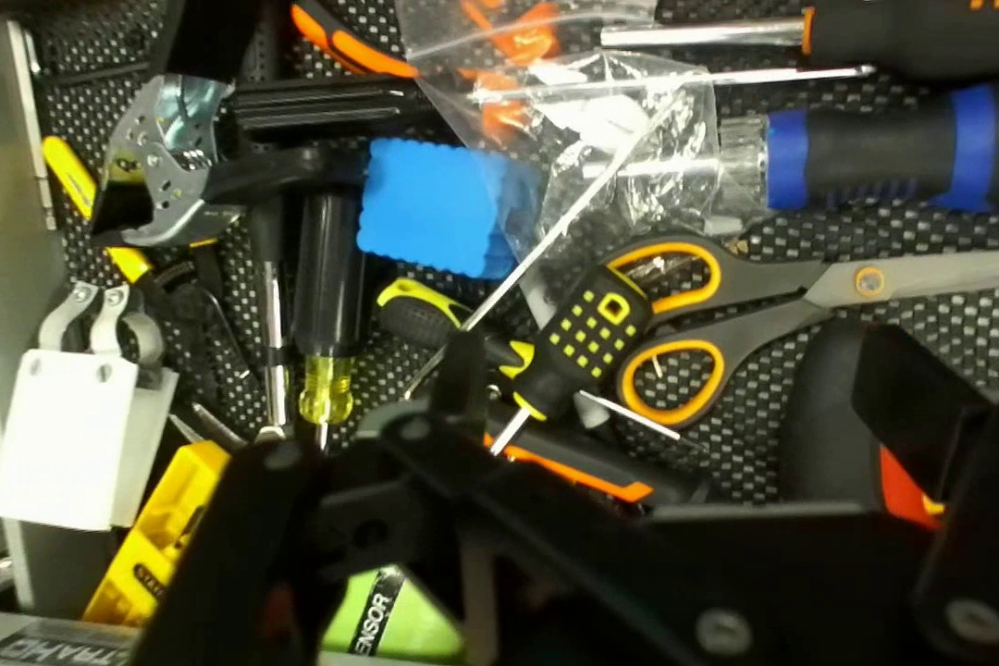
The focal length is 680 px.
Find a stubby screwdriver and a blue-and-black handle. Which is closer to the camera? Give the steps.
Stubby screwdriver: at (588, 339), depth ≈ 29.1 cm
Blue-and-black handle: at (906, 148), depth ≈ 26.2 cm
Compare the depths: 26.2 < 29.1
Answer: blue-and-black handle
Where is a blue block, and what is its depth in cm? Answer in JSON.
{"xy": [434, 203], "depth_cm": 29.7}
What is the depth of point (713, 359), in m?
0.311
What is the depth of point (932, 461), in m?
0.128
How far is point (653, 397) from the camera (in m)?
0.328
